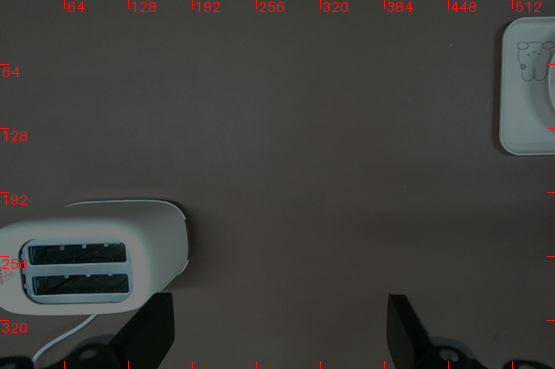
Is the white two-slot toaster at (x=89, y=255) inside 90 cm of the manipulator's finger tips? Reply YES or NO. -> YES
